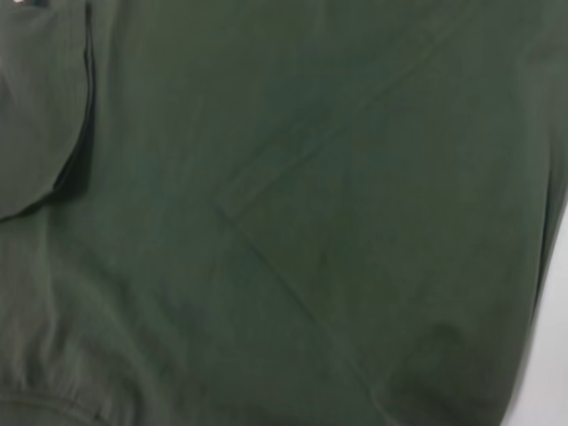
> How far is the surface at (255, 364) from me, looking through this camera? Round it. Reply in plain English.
The camera sees the surface at (255, 364) at a depth of 28 centimetres.
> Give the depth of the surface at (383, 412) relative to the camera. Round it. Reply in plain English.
Along the camera's viewing axis, the surface at (383, 412) is 25 centimetres out.
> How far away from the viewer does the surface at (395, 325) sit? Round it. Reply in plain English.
Seen from the camera, the surface at (395, 325) lies at a depth of 25 centimetres.
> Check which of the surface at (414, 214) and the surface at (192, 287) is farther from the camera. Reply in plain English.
In this photo, of the surface at (414, 214) and the surface at (192, 287), the more distant one is the surface at (192, 287).
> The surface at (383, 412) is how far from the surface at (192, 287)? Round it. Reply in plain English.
As the crow flies, the surface at (192, 287) to the surface at (383, 412) is 12 centimetres.
